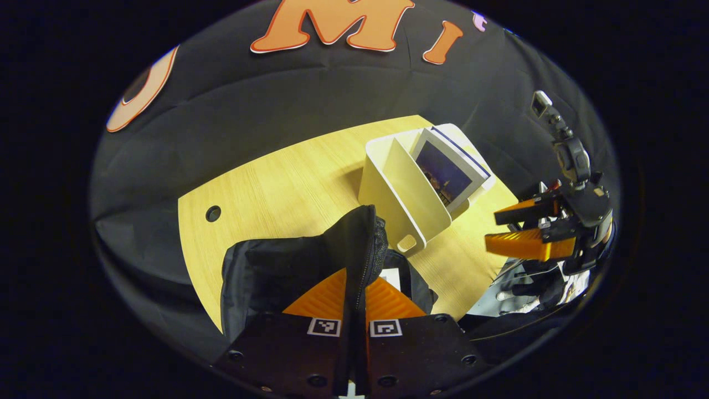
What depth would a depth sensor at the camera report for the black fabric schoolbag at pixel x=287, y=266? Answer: Approximately 0.323 m
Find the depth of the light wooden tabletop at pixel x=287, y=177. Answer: Approximately 0.493 m
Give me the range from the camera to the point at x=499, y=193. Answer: Approximately 0.548 m
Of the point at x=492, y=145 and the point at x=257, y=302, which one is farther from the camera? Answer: The point at x=492, y=145
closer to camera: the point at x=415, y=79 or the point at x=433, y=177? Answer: The point at x=433, y=177
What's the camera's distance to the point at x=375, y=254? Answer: Approximately 0.125 m
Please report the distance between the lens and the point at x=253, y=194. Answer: Approximately 0.452 m
